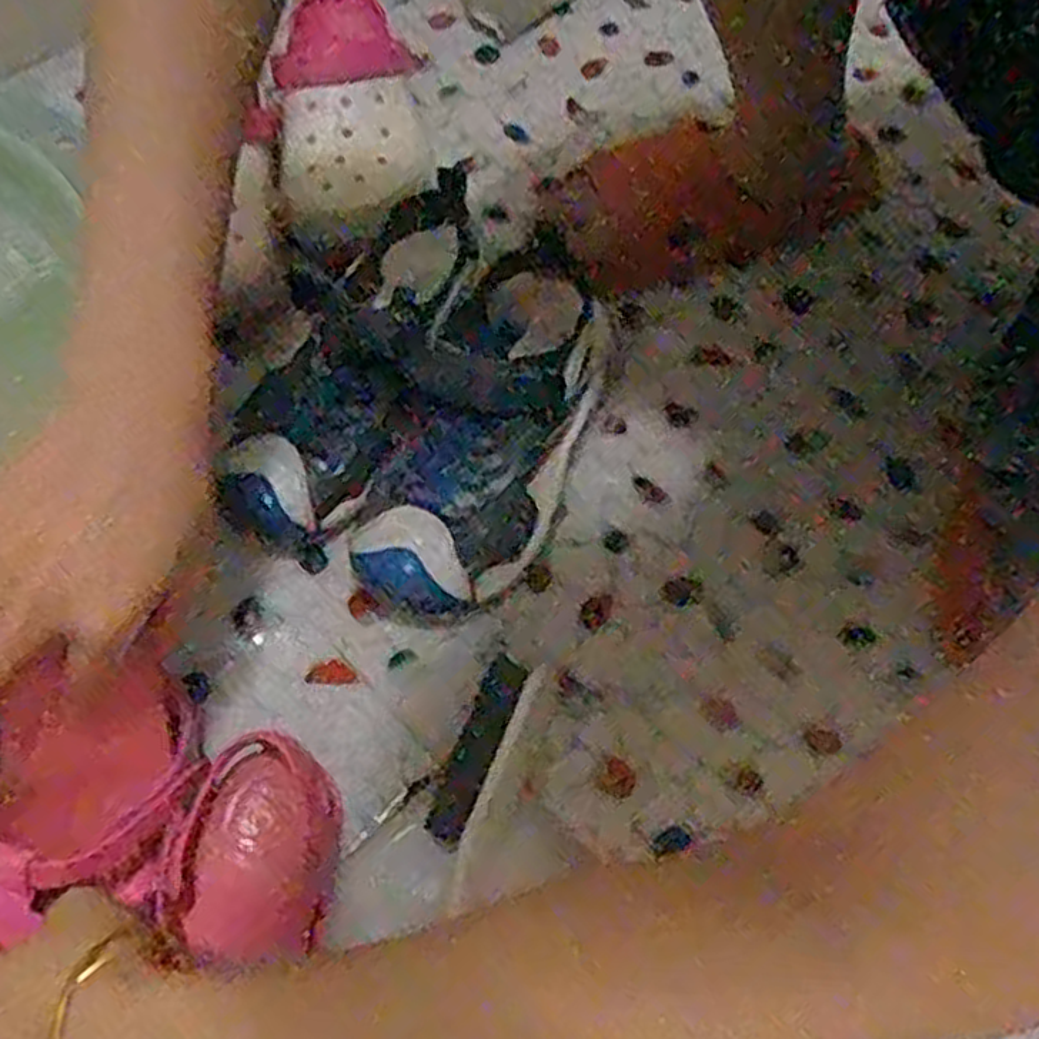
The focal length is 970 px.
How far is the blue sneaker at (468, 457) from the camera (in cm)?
54.8
